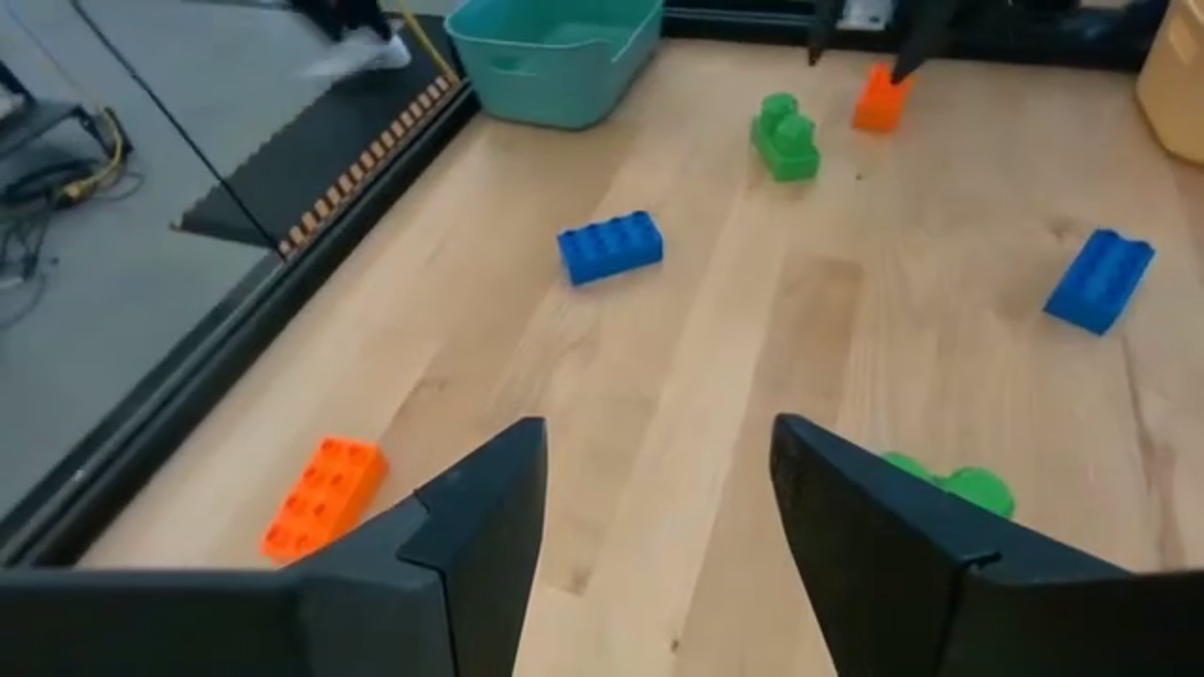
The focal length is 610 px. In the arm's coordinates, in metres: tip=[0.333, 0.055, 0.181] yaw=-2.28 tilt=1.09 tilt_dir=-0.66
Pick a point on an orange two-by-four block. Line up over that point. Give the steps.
Orange two-by-four block: at (332, 491)
Where the gripper would land: below the image
Error right in the image ≈ -0.161 m
Error up in the image ≈ 0.088 m
Image right, in the arm's axes = (cos(yaw), sin(yaw)) = (cos(-2.28), sin(-2.28)) = (-0.651, -0.759)
Image up, in the arm's axes = (-sin(yaw), cos(yaw)) = (0.759, -0.651)
Move = error right · image right + error up · image up = -0.161 · (-0.651, -0.759) + 0.088 · (0.759, -0.651) = (0.172, 0.065) m
Target = tip + move = (0.333, 0.055) + (0.172, 0.065) = (0.505, 0.120) m
Distance to move = √(0.172² + 0.065²) = 0.184 m
Lined up before the move (within 0.02 m)? 0.184 ≥ 0.02, so no
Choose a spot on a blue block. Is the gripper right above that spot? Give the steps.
Blue block: at (1093, 292)
Where the gripper would land: below the image
Error right in the image ≈ 0.244 m
Error up in the image ≈ 0.186 m
Image right, in the arm's axes = (cos(yaw), sin(yaw)) = (cos(-2.28), sin(-2.28)) = (-0.651, -0.759)
Image up, in the arm's axes = (-sin(yaw), cos(yaw)) = (0.759, -0.651)
Move = error right · image right + error up · image up = 0.244 · (-0.651, -0.759) + 0.186 · (0.759, -0.651) = (-0.018, -0.306) m
Target = tip + move = (0.333, 0.055) + (-0.018, -0.306) = (0.315, -0.251) m
Distance to move = √((-0.018)² + (-0.306)²) = 0.307 m
Lined up (within 0.02 m)? 0.307 ≥ 0.02, so no
